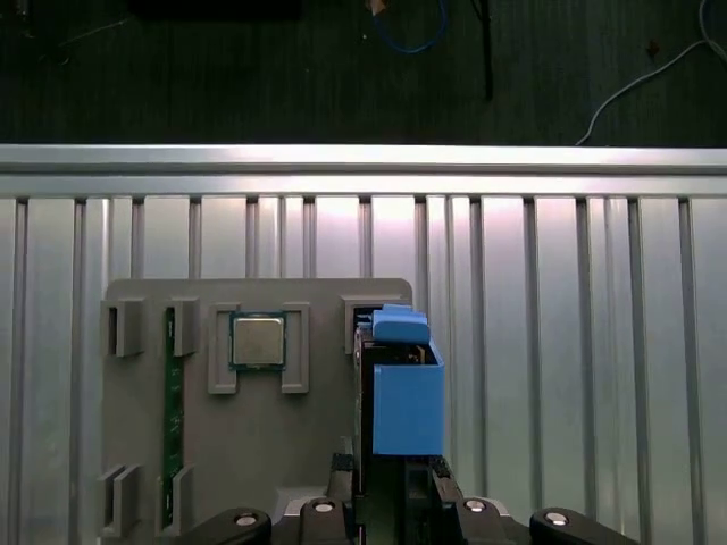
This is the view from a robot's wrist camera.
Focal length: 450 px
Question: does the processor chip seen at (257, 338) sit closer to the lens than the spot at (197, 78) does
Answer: yes

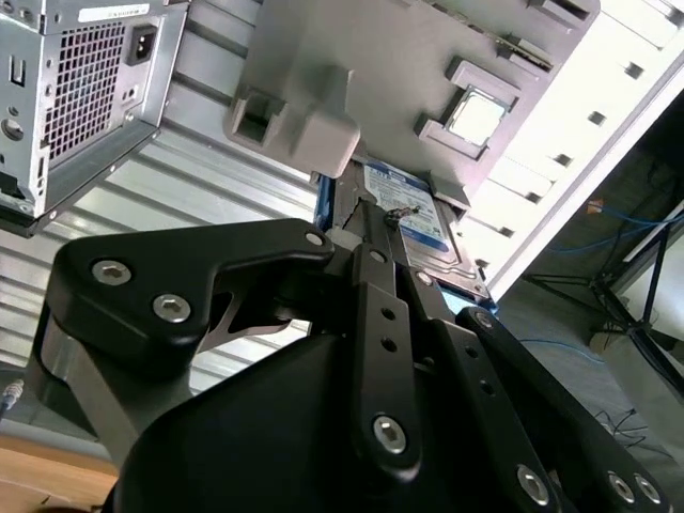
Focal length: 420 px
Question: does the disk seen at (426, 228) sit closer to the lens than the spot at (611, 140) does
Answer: yes

